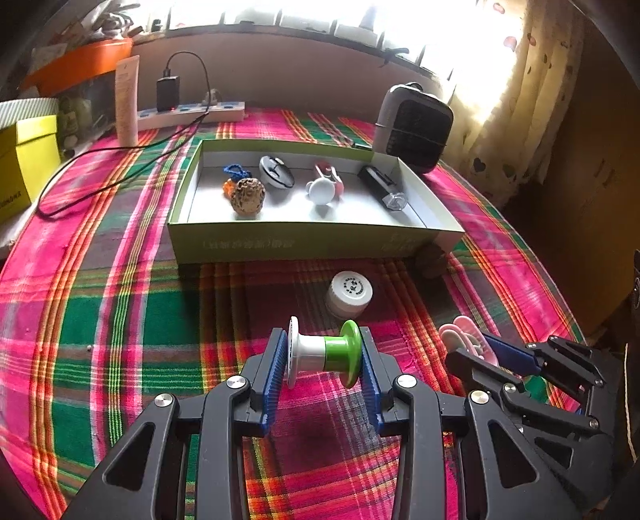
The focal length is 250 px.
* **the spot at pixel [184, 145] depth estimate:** 274 mm
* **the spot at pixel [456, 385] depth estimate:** 138 mm
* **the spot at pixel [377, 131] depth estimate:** 316 mm
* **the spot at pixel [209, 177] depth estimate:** 223 mm
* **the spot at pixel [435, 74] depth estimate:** 527 mm
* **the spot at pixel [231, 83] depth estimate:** 440 mm
